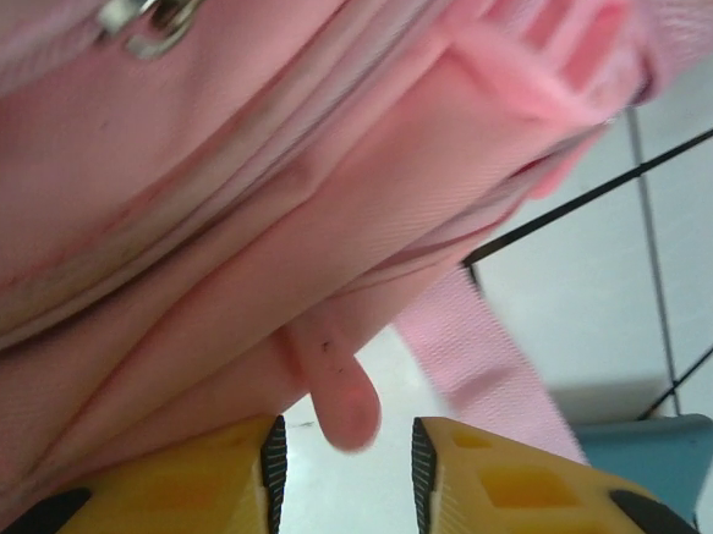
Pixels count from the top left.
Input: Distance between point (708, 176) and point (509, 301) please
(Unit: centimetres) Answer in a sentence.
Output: Point (509, 301) lies at a distance from point (708, 176) of about 14.3 cm.
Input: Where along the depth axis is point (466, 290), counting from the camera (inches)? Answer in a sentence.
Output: The camera sees point (466, 290) at a depth of 5.6 in.
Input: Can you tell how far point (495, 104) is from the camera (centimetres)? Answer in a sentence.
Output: The camera sees point (495, 104) at a depth of 9.6 cm.
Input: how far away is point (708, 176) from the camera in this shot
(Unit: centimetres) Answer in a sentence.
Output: The z-distance from the camera to point (708, 176) is 22.7 cm.
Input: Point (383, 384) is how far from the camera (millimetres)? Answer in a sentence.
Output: Point (383, 384) is at a depth of 133 mm.
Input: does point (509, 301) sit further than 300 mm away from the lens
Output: no
